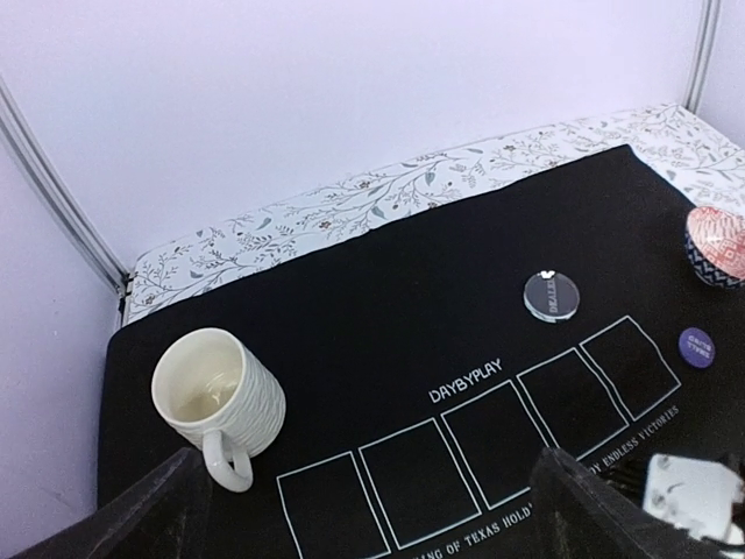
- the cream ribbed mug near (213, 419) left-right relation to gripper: left
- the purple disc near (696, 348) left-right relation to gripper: right
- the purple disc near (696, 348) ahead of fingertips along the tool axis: 0.183 meters
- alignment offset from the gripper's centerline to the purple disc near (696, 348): 0.336 meters right / 0.114 meters down
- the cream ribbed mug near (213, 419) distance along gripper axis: 0.132 meters
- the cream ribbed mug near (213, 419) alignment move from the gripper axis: 0.116 meters left / 0.126 meters down
